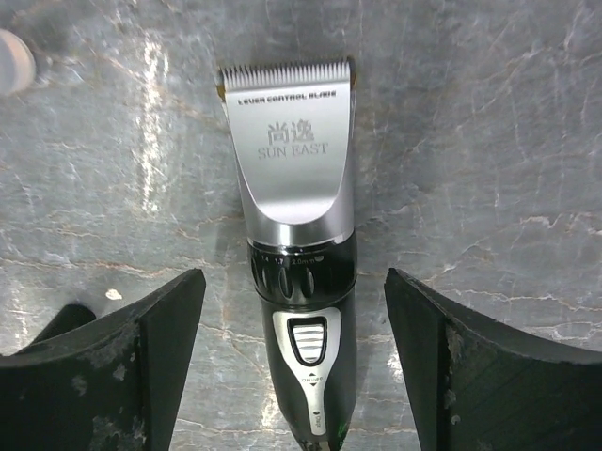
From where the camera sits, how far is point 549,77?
13.5 centimetres

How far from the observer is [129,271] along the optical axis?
0.552 feet

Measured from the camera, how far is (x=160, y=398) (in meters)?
0.101

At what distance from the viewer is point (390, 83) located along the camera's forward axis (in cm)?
13.6

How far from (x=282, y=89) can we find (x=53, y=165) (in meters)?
0.103

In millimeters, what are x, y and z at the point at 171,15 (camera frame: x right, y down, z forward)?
(-44, -73, 126)

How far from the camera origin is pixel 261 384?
199 millimetres

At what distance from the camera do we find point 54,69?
0.132 meters

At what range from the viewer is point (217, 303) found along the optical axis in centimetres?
17.6

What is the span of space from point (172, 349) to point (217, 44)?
4.09 inches

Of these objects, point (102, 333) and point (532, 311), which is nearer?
point (102, 333)

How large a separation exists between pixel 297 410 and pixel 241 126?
0.383 ft

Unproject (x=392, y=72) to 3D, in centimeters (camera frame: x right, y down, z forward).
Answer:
(3.4, -5.6, 13.4)

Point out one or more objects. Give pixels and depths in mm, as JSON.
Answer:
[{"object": "black-and-silver hair clipper", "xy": [299, 254], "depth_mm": 120}]

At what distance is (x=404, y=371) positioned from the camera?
0.406 feet

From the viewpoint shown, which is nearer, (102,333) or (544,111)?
(102,333)

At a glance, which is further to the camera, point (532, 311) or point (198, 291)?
point (532, 311)
